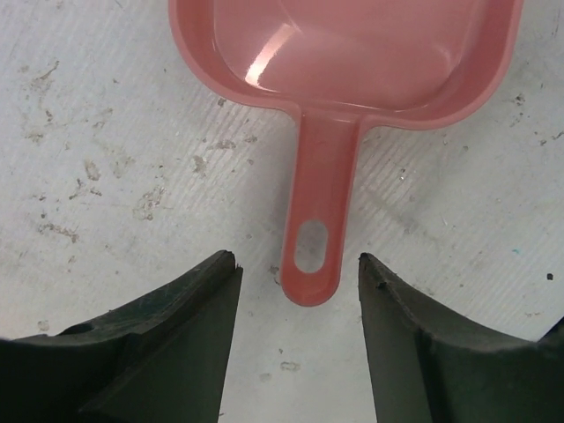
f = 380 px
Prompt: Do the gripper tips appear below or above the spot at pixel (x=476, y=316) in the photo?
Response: above

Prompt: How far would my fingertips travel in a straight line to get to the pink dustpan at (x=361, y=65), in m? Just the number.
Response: 0.098

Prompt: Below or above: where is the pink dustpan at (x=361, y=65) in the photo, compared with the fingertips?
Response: above

